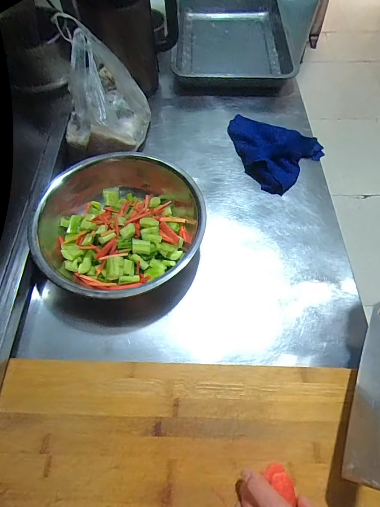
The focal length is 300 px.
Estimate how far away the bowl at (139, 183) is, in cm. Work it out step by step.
Edge pixels: (29, 226), (206, 225)
Physical span ≈ 28.4 cm
Span in pixels = √((206 - 29)² + (226 - 225)²) = 177 px
Depth = focal length · physical span / span in pixels = 300 · 28.4 / 177 = 48.1 cm
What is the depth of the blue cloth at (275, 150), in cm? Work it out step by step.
Edge pixels: (234, 116), (297, 179)
Physical span ≈ 17.9 cm
Span in pixels = √((297 - 234)² + (179 - 116)²) = 89 px
Depth = focal length · physical span / span in pixels = 300 · 17.9 / 89 = 60.3 cm
